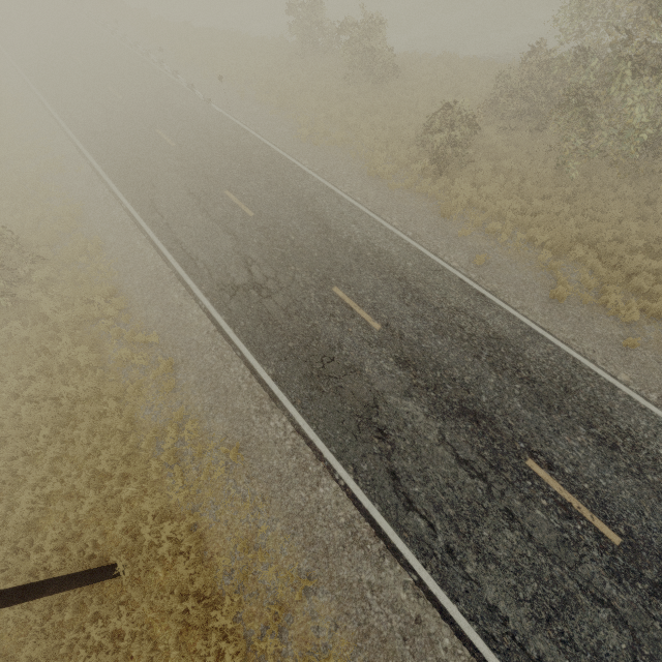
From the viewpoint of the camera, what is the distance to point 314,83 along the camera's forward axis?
782 inches

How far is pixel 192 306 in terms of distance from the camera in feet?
38.2

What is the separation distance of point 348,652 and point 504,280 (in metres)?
11.1

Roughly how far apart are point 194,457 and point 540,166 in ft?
57.4

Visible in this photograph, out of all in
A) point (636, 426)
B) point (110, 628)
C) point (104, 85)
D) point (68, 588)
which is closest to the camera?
point (68, 588)

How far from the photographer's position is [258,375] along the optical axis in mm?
10016

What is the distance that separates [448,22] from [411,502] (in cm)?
3285

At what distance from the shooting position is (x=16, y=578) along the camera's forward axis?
311 inches

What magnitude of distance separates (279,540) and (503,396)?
6820 mm

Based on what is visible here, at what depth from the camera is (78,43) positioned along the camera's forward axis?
2548 centimetres

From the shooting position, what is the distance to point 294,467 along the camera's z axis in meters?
8.70

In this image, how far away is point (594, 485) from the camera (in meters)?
7.79

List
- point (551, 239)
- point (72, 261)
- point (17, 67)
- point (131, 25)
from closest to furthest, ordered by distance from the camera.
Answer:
point (551, 239)
point (72, 261)
point (17, 67)
point (131, 25)

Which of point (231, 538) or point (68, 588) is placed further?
point (231, 538)

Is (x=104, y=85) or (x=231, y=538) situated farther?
(x=104, y=85)

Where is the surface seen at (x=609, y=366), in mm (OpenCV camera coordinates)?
(8053, 1031, 9562)

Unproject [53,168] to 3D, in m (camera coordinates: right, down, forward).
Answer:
(-14.13, -8.29, 16.84)

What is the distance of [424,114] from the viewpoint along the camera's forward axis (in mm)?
17391

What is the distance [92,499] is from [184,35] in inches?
1275

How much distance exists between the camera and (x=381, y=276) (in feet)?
37.8

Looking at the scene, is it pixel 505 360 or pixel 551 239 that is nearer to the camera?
pixel 505 360

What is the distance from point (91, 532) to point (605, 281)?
16.7m

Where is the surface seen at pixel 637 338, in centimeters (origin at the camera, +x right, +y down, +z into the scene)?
(908, 23, 980)
